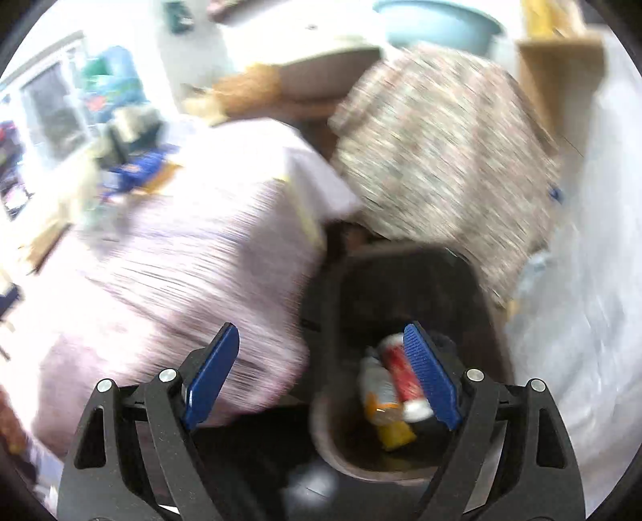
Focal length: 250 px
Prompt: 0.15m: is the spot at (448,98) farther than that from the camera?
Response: Yes

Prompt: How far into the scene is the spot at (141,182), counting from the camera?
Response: 0.297m

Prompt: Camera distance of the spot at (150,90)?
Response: 0.752m

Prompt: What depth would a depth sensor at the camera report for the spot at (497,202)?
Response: 0.471m

